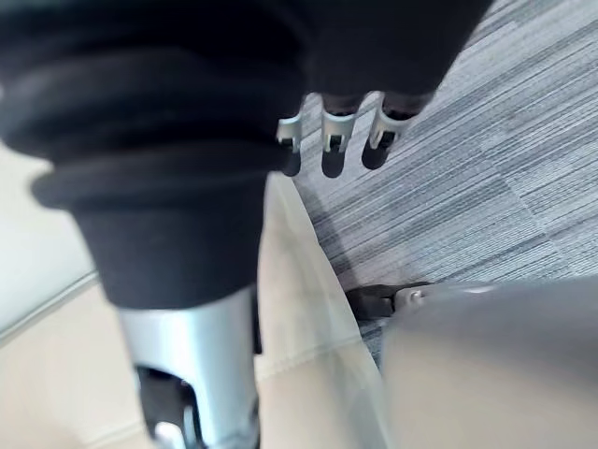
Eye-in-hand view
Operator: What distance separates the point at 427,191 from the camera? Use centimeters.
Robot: 55.9
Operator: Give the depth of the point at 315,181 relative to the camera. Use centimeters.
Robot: 68.0
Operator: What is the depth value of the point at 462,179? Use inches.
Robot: 21.1
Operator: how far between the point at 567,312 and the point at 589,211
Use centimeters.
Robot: 55.3
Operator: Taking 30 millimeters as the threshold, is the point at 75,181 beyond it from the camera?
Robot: yes
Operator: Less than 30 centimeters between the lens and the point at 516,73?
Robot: no
